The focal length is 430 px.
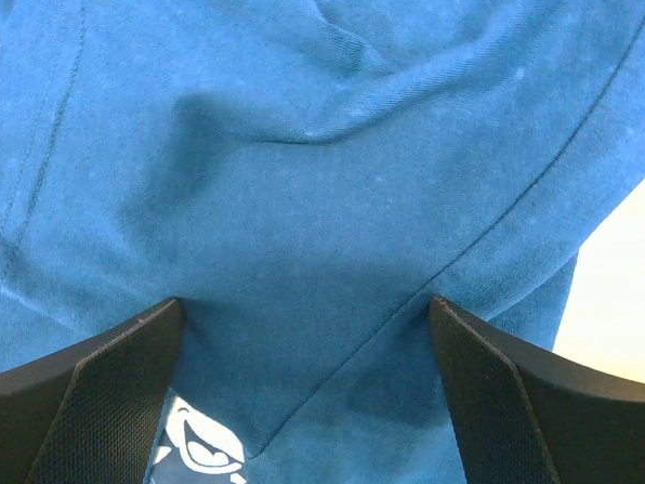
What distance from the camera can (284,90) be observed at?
142 millimetres

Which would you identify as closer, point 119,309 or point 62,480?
point 62,480

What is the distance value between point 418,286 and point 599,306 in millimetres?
73

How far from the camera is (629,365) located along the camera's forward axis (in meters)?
0.161

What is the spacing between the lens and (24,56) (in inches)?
5.52

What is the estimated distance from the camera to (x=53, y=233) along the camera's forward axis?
0.144m

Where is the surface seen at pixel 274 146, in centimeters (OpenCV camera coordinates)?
(-1.6, -3.2, 14.6)

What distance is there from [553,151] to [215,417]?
5.94 inches

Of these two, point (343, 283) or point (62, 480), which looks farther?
point (343, 283)

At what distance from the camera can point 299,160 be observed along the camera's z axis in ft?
0.476

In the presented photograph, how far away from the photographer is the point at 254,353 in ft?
0.492

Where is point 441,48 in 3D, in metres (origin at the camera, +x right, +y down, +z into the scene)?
(0.039, -0.064, 0.141)

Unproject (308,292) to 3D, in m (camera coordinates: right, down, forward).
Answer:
(-0.005, 0.017, 0.146)

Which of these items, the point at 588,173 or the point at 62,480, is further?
the point at 588,173

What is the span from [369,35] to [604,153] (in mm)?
88

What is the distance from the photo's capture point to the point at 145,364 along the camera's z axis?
0.115m

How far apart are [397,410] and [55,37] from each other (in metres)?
0.173

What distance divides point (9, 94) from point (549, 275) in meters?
0.194

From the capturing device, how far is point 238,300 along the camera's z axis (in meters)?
0.146

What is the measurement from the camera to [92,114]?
5.60 inches
